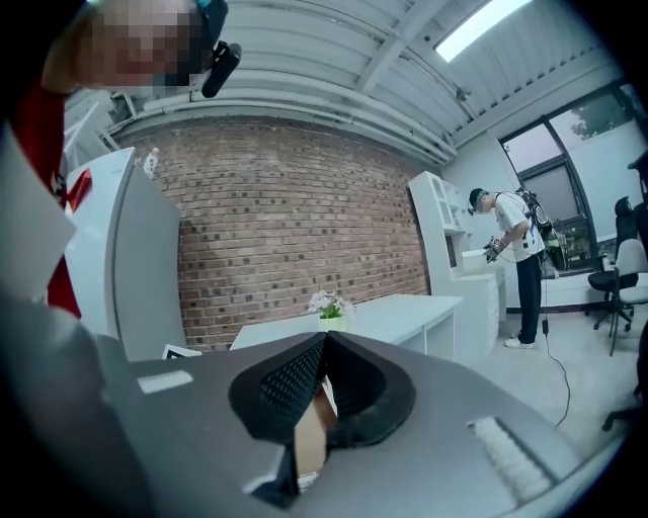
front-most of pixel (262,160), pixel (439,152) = pixel (262,160)
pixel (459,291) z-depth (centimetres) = 110
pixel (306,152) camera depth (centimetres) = 117
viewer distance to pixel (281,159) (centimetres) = 108
